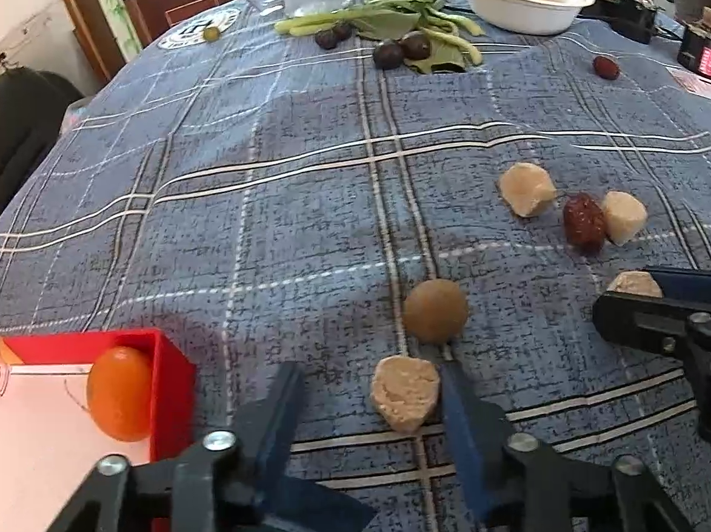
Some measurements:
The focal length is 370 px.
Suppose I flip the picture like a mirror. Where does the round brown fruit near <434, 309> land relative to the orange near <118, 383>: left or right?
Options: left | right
left
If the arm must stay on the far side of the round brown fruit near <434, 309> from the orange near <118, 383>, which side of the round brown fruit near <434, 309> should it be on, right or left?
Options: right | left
right
